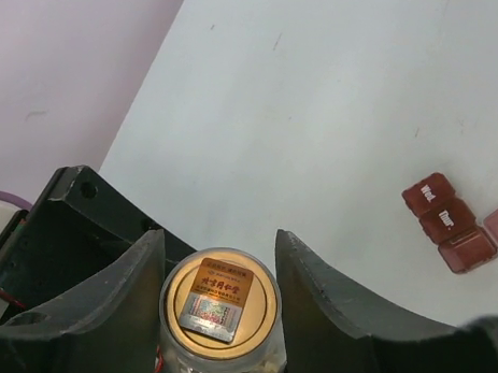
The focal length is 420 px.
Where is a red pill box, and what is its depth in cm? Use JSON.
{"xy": [432, 190], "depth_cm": 37.3}
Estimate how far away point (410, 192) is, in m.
0.38
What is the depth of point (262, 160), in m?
0.53
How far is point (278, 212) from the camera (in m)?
0.49
